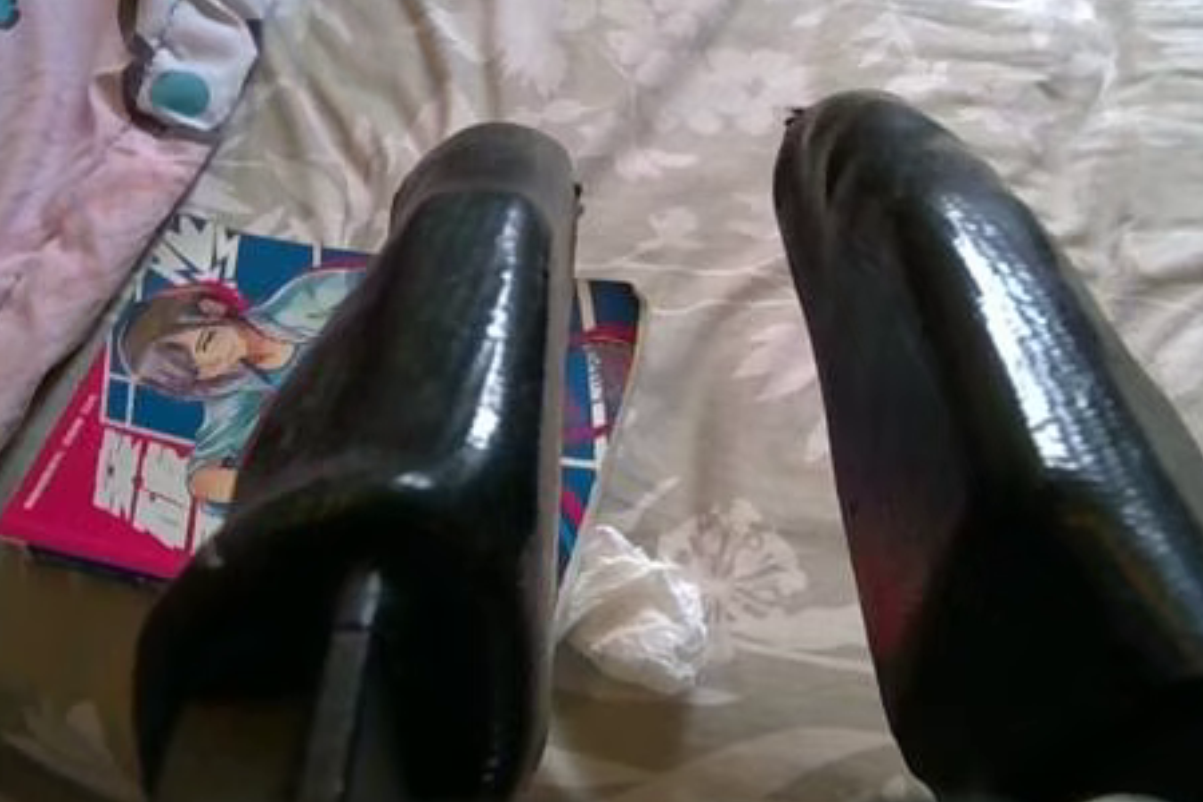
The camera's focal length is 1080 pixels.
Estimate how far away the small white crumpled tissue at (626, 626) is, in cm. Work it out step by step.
Real size ≈ 4.0 cm
Edges: (602, 669), (664, 563)
Size in pixels = √((664 − 602)² + (669 − 563)²) = 123 px
Distance = focal length × real size ÷ size in pixels = 1080 × 4.0 ÷ 123 = 35.1 cm
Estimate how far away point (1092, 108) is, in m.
0.505
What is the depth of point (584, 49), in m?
0.549
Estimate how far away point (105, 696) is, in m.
0.387
